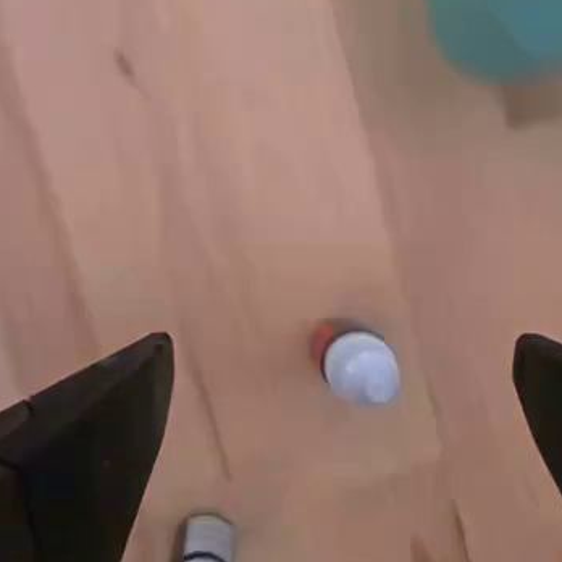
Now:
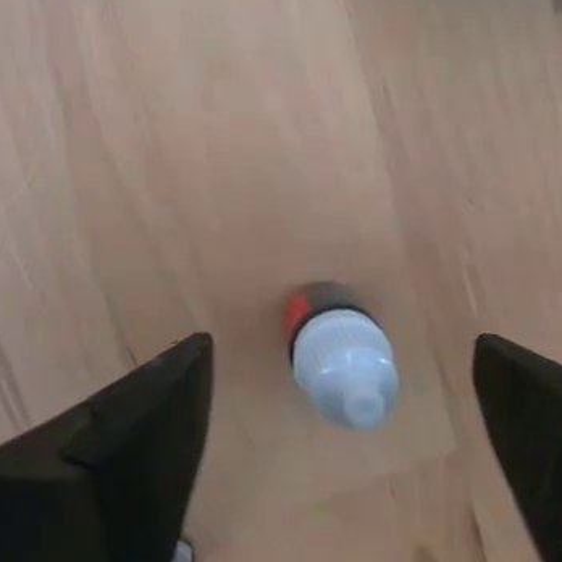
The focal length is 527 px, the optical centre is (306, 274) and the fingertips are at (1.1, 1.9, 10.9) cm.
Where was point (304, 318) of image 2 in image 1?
[331, 339]
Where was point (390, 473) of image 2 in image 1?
[390, 474]
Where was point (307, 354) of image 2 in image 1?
[336, 364]
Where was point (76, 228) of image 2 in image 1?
[164, 270]
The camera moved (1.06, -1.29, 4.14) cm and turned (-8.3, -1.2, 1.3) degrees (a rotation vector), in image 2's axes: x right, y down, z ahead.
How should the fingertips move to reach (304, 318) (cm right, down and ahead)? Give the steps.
In image 1: (331, 339)
Lens distortion: small
Corrected for the turn = (331, 339) rotated by (8.3, 1.2, -1.3) degrees = (342, 262)
Parallax in y = 262 - 318 = -56 px
Pixels from centre = 262 - 274 = -12 px
Depth = (focal length × move down - pixels from centre × move ahead) / parallax = (527 × (-1.29) - (-12) × 4.14) / (-56) = (-679.83 - (-49.68)) / (-56) = -630.15 / (-56) = 11.3 cm
Right of the camera = (x - centre x) × depth / focal length = (304 - 306) × 11.3 / 527 = 0.0 cm
Down from the camera = (y - centre y) × depth / focal length = (318 - 274) × 11.3 / 527 = 0.9 cm
From the fingertips = (right, down, depth) - fingertips = (0.0, 0.9, 11.3) - (1.1, 1.9, 10.9) = (-1.1, -1.0, 0.4) cm
If I closed now, would that point be between the fingertips? maybe
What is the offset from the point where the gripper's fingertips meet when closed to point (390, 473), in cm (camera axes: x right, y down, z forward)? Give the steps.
In image 1: (390, 474)
Lens distortion: small
Corrected for the turn = (390, 474) rotated by (8.3, 1.2, -1.3) degrees = (401, 389)
Parallax in y = 389 - 473 = -84 px
Pixels from centre = 389 - 274 = 115 px
Depth = (focal length × move down - pixels from centre × move ahead) / parallax = (527 × (-1.29) - 115 × 4.14) / (-84) = (-679.83 - 476.1) / (-84) = -1155.93 / (-84) = 13.8 cm
Right of the camera = (x - centre x) × depth / focal length = (390 - 306) × 13.8 / 527 = 2.2 cm
Down from the camera = (y - centre y) × depth / focal length = (473 - 274) × 13.8 / 527 = 5.2 cm
From the fingertips = (right, down, depth) - fingertips = (2.2, 5.2, 13.8) - (1.1, 1.9, 10.9) = (1.1, 3.3, 2.9) cm
If I closed now, would that point be between the fingertips? no
